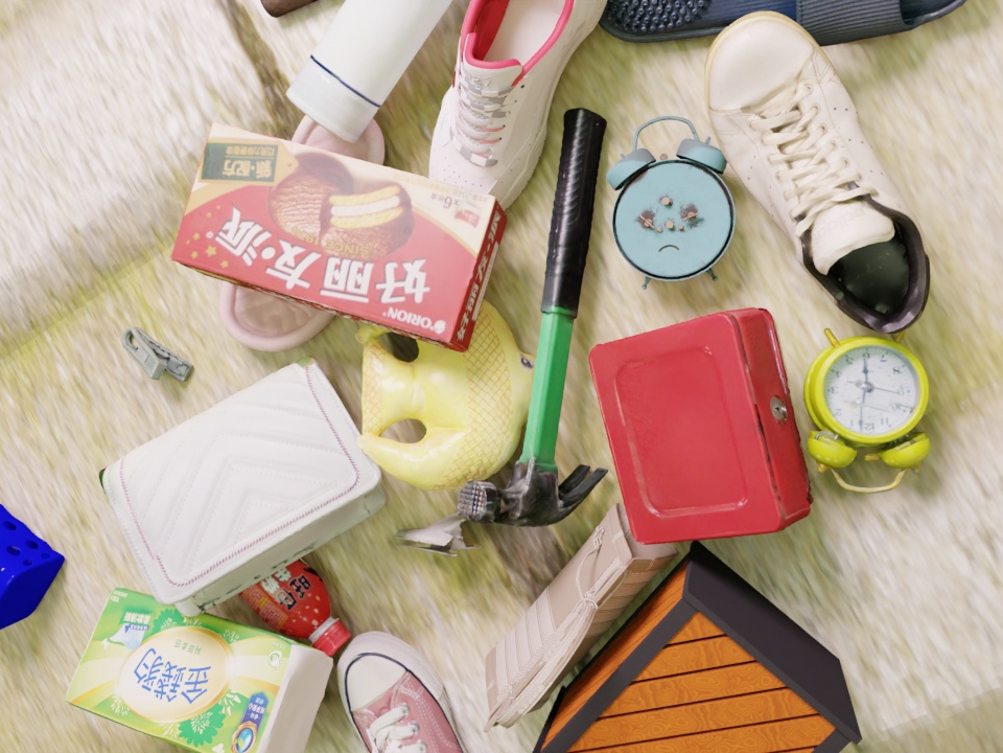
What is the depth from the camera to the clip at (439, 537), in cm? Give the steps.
Edges: (397, 542), (466, 519)
Real span across the view ≈ 6.1 cm
Span in the image = sqrt((466 - 397)^2 + (542 - 519)^2) = 73 px
Focal length ≈ 960 px
Depth = focal length * real span / span in the image = 960 * 6.1 / 73 = 80.2 cm
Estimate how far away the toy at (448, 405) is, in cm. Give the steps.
Edges: (486, 301), (486, 479)
Real span across the view ≈ 14.1 cm
Span in the image = 479 - 301 = 178 px
Depth = focal length * real span / span in the image = 960 * 14.1 / 178 = 76.0 cm
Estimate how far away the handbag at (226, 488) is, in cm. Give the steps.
Edges: (130, 551), (356, 428)
Real span across the view ≈ 20.9 cm
Span in the image = sqrt((356 - 130)^2 + (551 - 428)^2) = 257 px
Depth = focal length * real span / span in the image = 960 * 20.9 / 257 = 78.1 cm
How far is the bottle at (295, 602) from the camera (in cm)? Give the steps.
Edges: (264, 578), (337, 654)
Real span across the view ≈ 9.1 cm
Span in the image = sqrt((337 - 264)^2 + (654 - 578)^2) = 105 px
Depth = focal length * real span / span in the image = 960 * 9.1 / 105 = 83.2 cm
